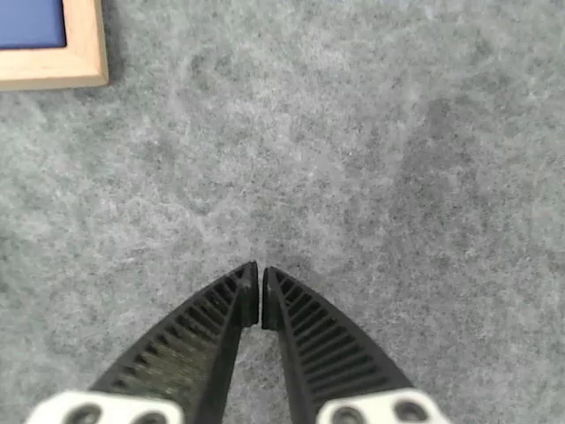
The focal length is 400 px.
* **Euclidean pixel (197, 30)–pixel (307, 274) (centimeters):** 9.4
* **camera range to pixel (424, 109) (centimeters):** 15.2
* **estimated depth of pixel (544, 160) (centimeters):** 15.8
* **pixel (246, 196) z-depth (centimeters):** 13.9
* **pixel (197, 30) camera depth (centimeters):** 14.2
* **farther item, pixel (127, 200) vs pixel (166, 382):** pixel (127, 200)
